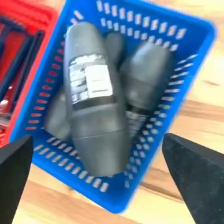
In the end effector's own frame, reaching the tube @ column 93, row 100 takes a move of 0.004 metres to the left, 0.015 metres up and 0.035 metres forward.
